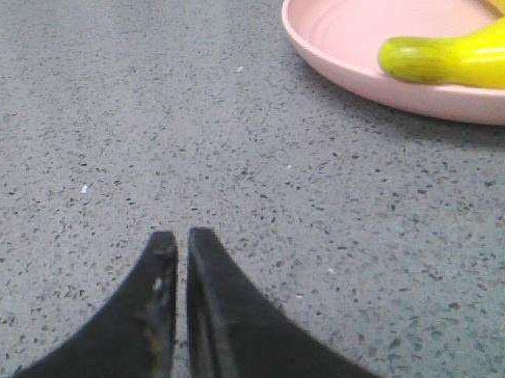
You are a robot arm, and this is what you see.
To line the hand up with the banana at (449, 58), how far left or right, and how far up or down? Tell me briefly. Adjust 99 millimetres to the right and 36 millimetres up.
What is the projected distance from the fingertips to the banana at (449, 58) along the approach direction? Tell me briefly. About 87 millimetres.
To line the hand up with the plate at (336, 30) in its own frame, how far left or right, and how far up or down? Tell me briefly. You'd move 96 millimetres to the right and 29 millimetres up.
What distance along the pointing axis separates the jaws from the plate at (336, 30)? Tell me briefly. Around 210 millimetres to go.
